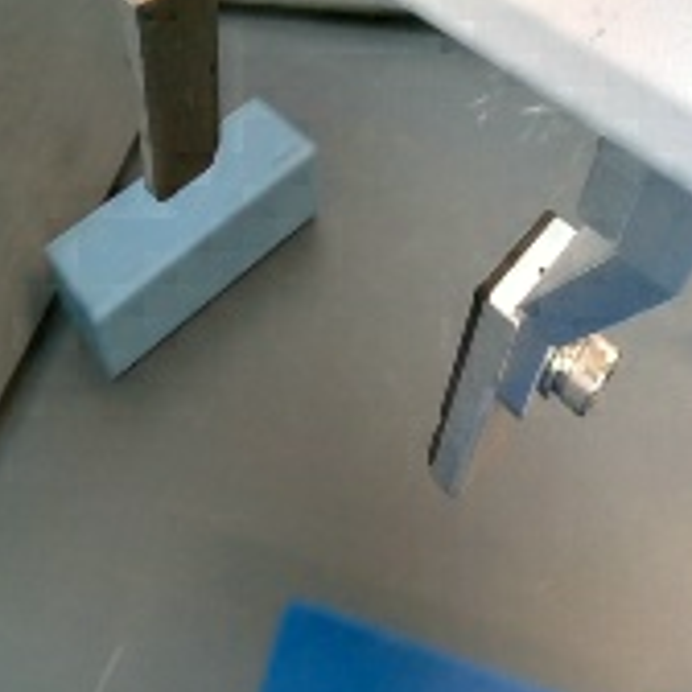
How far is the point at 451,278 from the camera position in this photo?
0.26 meters

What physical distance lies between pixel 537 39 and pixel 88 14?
26.9cm

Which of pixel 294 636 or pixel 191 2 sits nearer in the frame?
pixel 294 636

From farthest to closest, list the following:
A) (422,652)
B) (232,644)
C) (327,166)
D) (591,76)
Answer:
1. (327,166)
2. (232,644)
3. (422,652)
4. (591,76)

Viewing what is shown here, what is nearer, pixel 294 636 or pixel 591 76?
pixel 591 76

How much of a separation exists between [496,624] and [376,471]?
0.05 metres

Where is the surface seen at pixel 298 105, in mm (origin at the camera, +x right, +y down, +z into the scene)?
(-23, -86, 317)

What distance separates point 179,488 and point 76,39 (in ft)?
0.55

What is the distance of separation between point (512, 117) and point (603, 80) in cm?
25.3

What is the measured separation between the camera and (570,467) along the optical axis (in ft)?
0.70

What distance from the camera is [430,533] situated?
200 millimetres

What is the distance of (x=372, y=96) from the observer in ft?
1.05

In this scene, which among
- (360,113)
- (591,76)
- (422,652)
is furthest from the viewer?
(360,113)

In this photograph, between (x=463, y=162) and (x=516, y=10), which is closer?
(x=516, y=10)

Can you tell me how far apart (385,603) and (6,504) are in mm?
127

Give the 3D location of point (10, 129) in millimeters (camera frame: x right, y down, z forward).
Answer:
(-131, -64, 243)

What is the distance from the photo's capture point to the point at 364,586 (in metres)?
0.19

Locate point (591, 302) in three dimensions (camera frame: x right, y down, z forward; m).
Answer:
(0.037, -0.005, 0.104)

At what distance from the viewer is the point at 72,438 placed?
216 mm

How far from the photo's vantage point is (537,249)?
0.12m

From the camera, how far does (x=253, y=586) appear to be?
7.44 inches

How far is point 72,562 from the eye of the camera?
0.19 m

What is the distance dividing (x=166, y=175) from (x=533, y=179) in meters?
0.17
